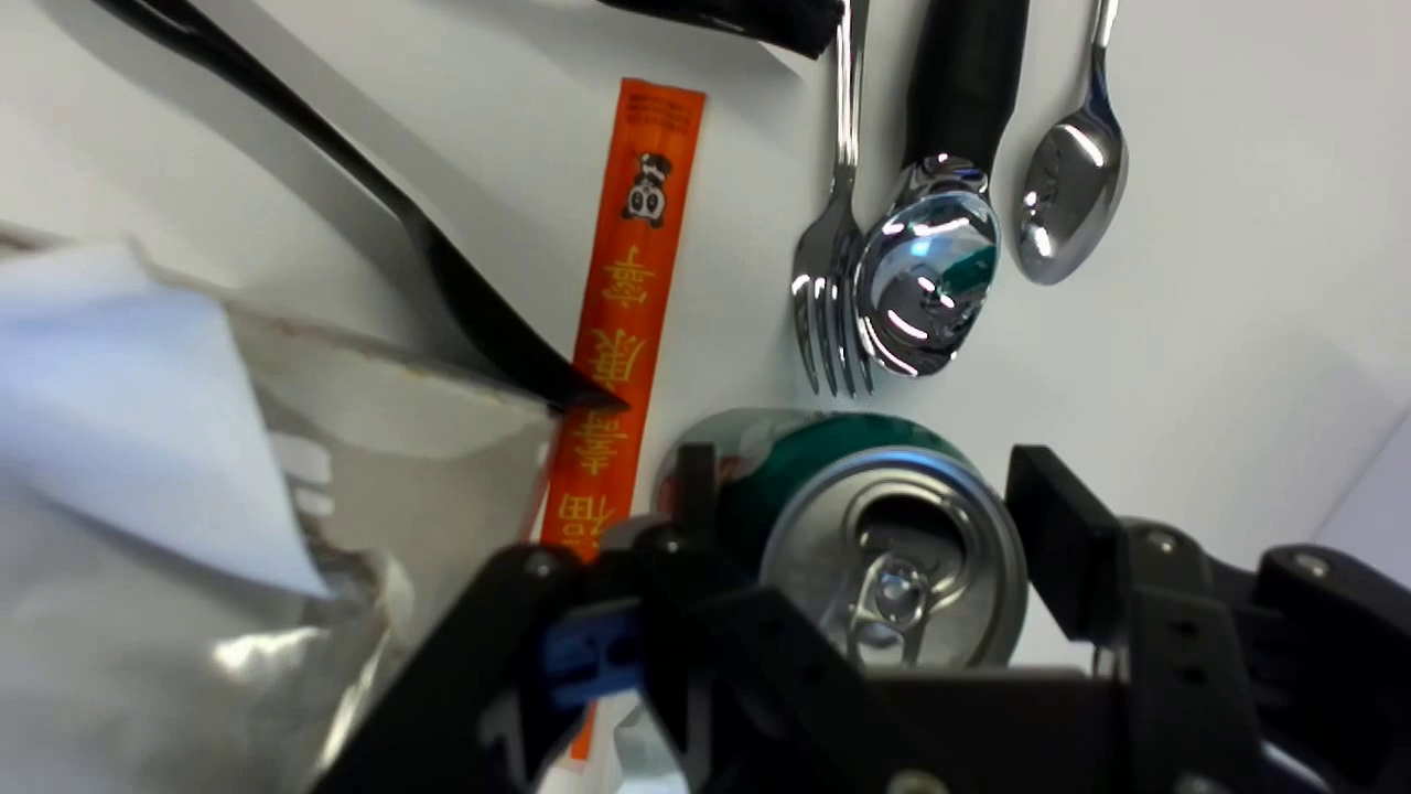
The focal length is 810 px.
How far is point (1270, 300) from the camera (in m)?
0.319
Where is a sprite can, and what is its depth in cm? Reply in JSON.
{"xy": [900, 562], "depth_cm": 15.6}
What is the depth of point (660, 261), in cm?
27.6
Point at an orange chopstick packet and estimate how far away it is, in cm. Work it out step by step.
Location: (628, 287)
Opposite edges: (581, 313), (663, 328)
Span in the image = sqrt((663 - 581)^2 + (328 - 313)^2) = 83 px
True span: about 2.8 cm
Distance = focal length * true span / span in the image = 810 * 2.8 / 83 = 27.3 cm
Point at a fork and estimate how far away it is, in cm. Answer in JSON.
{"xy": [833, 265], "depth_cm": 27.6}
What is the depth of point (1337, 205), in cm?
32.2
